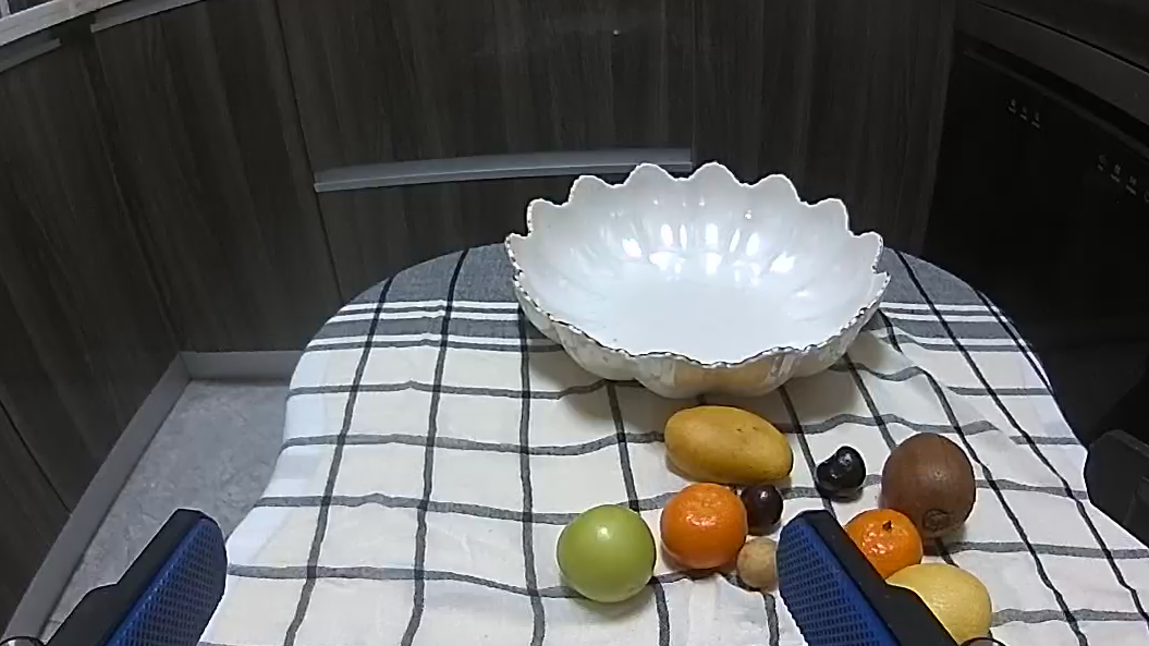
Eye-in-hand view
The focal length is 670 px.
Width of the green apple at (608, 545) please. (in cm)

4.6 centimeters

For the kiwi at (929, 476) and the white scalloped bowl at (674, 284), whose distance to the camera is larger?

the white scalloped bowl

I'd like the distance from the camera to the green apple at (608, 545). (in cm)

29.5 centimeters

